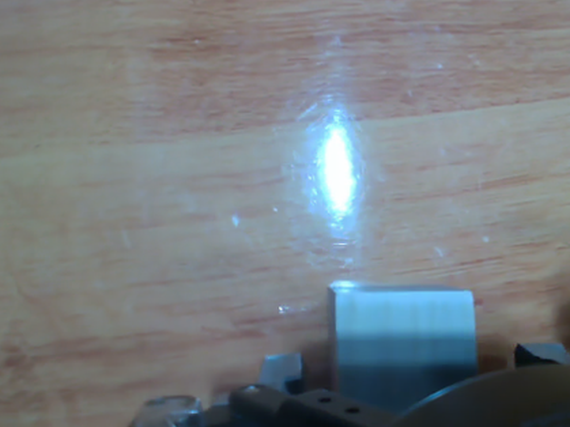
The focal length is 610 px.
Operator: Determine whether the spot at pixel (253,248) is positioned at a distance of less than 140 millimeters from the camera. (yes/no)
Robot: no
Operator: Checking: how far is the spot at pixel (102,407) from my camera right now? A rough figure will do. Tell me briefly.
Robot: The depth of the spot at pixel (102,407) is 266 millimeters.
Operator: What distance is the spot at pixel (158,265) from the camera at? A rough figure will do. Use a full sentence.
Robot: In this image, the depth of the spot at pixel (158,265) is roughly 269 millimeters.
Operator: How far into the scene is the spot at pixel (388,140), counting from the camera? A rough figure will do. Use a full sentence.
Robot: The range from the camera to the spot at pixel (388,140) is 268 millimeters.
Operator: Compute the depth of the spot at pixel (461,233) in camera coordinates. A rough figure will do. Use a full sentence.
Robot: The spot at pixel (461,233) is at a depth of 262 millimeters.
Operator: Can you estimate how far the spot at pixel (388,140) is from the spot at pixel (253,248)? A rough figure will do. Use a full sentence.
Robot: The distance from the spot at pixel (253,248) to the spot at pixel (388,140) is 75 millimeters.
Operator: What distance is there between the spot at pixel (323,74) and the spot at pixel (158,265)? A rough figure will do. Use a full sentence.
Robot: The spot at pixel (158,265) lies at a distance from the spot at pixel (323,74) of about 111 millimeters.
